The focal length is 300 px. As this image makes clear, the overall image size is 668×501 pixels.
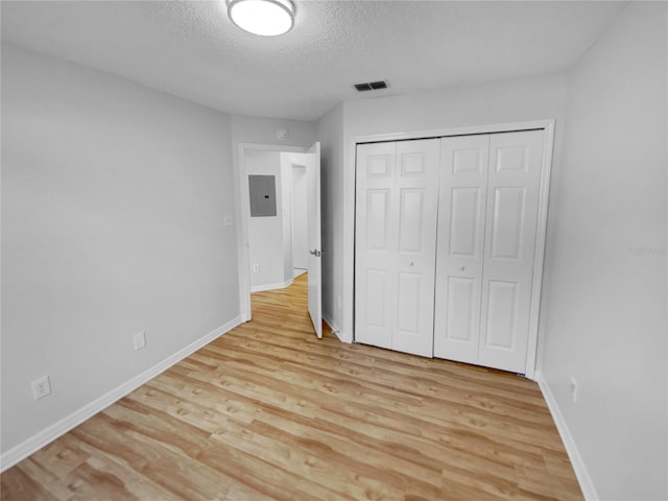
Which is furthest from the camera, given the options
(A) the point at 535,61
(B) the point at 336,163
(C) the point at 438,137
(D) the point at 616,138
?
(B) the point at 336,163

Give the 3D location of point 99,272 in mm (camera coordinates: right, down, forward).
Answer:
(-1612, 154, 2066)

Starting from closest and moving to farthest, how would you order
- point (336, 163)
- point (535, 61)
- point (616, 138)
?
point (616, 138) < point (535, 61) < point (336, 163)

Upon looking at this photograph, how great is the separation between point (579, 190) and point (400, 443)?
6.08 ft

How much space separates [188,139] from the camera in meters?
2.71

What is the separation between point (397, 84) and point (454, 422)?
7.93 feet

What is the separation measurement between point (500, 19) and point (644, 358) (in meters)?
1.63

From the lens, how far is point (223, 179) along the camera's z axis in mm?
3150

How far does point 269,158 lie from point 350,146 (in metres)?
2.15

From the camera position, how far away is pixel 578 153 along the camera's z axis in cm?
184

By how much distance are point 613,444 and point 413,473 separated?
0.90 meters

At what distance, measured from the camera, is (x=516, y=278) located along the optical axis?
2.34 meters

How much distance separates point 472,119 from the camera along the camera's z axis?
232 centimetres

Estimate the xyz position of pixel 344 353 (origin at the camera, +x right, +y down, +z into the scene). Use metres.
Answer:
(0.10, 0.97, 2.83)

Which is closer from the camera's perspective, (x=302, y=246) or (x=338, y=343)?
(x=338, y=343)

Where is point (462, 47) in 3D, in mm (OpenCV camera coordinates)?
(753, -1186, 1755)

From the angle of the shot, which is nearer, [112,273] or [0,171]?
[0,171]

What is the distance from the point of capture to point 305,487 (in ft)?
4.92

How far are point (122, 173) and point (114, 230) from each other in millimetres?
415

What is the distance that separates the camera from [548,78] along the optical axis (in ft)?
6.88

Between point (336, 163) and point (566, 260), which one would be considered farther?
point (336, 163)

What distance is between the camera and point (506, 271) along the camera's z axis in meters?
2.36

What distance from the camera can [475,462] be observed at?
1.64 m
